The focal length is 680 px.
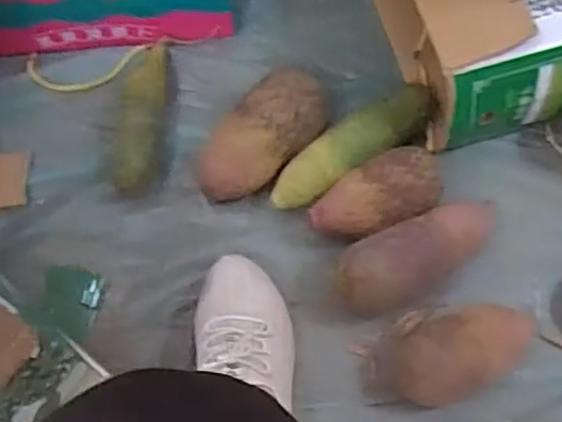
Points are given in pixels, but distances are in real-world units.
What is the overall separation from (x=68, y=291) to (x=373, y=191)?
1.080ft

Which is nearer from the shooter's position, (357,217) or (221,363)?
(221,363)

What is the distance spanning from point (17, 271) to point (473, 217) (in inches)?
18.73

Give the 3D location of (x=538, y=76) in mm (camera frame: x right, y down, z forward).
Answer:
(256, -134, 676)

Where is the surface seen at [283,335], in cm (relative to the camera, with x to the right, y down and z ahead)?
(0.3, 12.1, 65.8)

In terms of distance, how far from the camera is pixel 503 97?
69.7 cm

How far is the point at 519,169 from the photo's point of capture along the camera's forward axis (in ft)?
2.515

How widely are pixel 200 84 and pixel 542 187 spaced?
41.4cm

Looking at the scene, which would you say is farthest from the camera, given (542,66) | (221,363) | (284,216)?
(284,216)

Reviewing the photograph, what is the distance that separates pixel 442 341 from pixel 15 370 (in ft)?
1.237

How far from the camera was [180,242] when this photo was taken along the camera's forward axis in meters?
0.735

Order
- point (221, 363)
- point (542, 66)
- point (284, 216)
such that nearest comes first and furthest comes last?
point (221, 363)
point (542, 66)
point (284, 216)

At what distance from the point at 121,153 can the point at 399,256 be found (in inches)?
12.65

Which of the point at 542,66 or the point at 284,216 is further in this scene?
the point at 284,216

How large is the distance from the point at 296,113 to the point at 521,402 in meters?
0.370

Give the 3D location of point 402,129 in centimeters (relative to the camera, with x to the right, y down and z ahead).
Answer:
(13.2, -8.8, 73.3)

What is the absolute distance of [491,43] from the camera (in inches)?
25.72

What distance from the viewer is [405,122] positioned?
0.732 m

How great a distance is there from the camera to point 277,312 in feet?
2.153

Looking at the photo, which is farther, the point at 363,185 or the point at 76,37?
the point at 76,37

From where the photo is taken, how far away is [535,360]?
680 mm

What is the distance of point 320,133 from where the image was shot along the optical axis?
0.728 metres

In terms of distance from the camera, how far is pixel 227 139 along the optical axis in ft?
2.257
